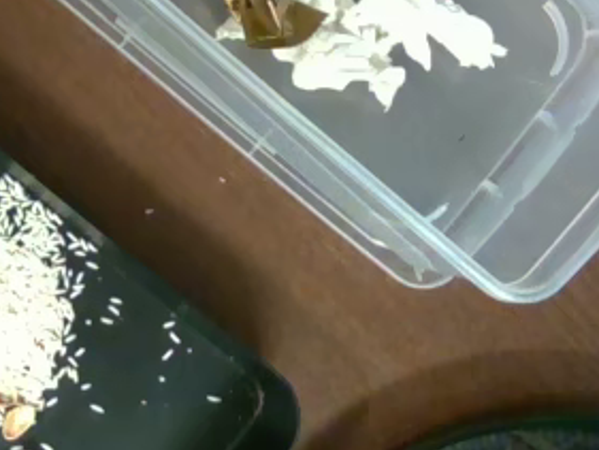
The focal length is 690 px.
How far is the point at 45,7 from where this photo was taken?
13.16 inches

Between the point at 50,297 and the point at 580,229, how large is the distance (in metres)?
0.232

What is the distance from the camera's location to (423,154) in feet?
1.216

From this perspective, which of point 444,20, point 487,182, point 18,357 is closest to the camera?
point 18,357

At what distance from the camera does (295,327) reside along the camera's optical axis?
0.358 meters

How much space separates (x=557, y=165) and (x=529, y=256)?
97mm

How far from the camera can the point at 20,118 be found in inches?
12.97

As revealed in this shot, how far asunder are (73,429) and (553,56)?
0.311m

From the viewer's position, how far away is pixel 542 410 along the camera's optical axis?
38.6 centimetres

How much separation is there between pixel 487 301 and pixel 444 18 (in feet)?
0.475

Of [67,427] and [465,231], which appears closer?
[67,427]

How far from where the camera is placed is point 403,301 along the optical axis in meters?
0.371

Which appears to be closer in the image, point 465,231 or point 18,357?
point 18,357

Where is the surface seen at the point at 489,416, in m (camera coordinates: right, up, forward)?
(0.095, -0.099, 0.379)

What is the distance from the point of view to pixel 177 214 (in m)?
0.346

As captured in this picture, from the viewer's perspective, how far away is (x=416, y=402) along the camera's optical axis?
1.216ft

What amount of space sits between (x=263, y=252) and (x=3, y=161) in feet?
0.454

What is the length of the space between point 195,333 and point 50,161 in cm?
11.3

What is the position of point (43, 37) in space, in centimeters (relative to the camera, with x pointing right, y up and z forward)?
(-12.9, 9.5, 33.4)

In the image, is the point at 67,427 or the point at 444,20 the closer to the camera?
the point at 67,427

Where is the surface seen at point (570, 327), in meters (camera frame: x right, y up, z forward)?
(0.137, -0.053, 0.391)

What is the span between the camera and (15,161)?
1.030 ft

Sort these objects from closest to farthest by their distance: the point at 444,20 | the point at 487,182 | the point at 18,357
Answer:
1. the point at 18,357
2. the point at 444,20
3. the point at 487,182
